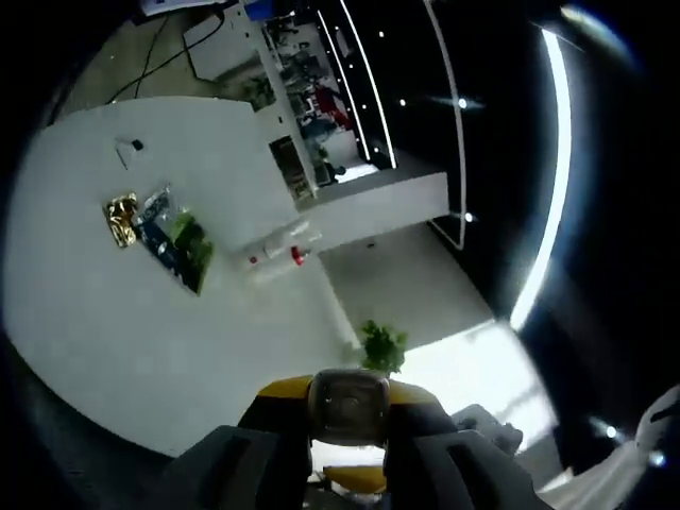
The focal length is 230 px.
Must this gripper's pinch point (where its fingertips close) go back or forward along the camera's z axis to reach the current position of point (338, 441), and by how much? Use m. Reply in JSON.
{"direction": "back", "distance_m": 0.049}

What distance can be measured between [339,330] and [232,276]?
97.2 cm

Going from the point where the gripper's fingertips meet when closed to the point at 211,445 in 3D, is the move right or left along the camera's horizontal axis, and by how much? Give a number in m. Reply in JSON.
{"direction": "left", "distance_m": 0.042}

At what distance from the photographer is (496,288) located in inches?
107.66

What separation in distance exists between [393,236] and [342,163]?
2636 mm

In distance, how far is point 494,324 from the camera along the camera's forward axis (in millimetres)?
2464

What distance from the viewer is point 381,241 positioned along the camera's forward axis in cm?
387.5

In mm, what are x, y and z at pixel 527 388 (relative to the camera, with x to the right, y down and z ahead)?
(2074, 1305, 1786)

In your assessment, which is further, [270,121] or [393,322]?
[393,322]

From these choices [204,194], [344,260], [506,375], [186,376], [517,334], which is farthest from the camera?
[344,260]

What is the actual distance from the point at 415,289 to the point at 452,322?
71.9 cm

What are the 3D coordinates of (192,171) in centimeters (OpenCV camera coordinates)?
(-30.0, -20.1, 31.5)

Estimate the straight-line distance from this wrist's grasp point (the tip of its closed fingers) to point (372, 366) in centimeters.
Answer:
115.1

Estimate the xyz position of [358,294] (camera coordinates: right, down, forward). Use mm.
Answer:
(112, 257, 3258)

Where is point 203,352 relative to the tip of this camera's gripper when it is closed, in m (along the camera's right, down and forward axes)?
(-0.204, 0.055, 0.130)

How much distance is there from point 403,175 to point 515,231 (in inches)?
64.15

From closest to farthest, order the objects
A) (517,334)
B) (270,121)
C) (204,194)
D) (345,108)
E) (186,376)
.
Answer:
(186,376), (204,194), (270,121), (517,334), (345,108)

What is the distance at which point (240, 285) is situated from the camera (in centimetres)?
41.8

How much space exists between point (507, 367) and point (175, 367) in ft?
9.71

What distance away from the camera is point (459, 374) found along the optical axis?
2209 millimetres

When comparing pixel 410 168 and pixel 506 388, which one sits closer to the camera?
pixel 506 388

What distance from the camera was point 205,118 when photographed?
1.195ft

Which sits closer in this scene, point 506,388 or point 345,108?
point 506,388

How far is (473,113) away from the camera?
1.87 metres

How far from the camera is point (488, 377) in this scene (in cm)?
206.6

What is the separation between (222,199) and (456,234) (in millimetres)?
3562

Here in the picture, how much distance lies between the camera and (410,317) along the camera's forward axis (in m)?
2.86
